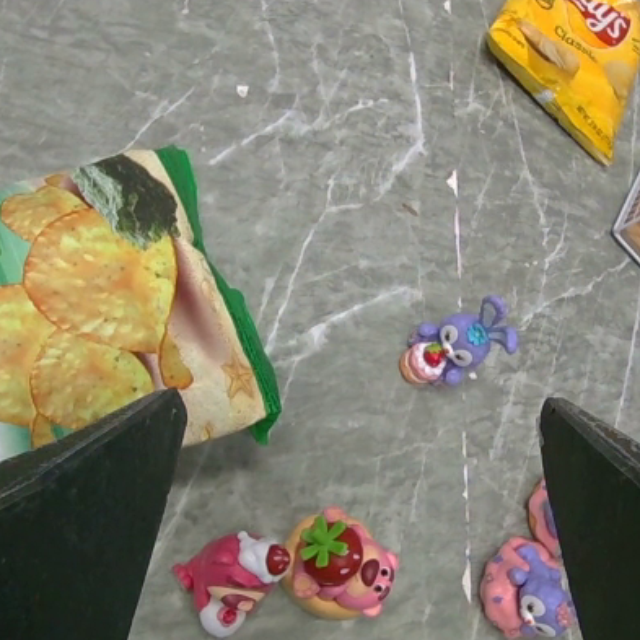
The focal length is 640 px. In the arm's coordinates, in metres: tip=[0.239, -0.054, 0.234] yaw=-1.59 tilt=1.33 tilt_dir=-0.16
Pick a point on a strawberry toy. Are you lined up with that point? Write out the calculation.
Strawberry toy: pixel (339, 562)
Going straight down, the gripper lands at: (159, 516)
Offset right in the picture ≈ 0.079 m
Offset up in the picture ≈ -0.021 m
Picture right, in the arm's axes = (cos(yaw), sin(yaw)) = (cos(-1.59), sin(-1.59)) = (-0.019, -1.000)
Picture up, in the arm's axes = (-sin(yaw), cos(yaw)) = (1.000, -0.019)
Move = offset right × picture right + offset up × picture up = 0.079 × (-0.019, -1.000) + (-0.021) × (1.000, -0.019) = (-0.023, -0.079) m
New position = tip + move = (0.239, -0.054) + (-0.023, -0.079) = (0.216, -0.133) m
Distance to move = √((-0.023)² + (-0.079)²) = 0.082 m
Lined up (within 0.02 m)? 0.082 ≥ 0.02, so no
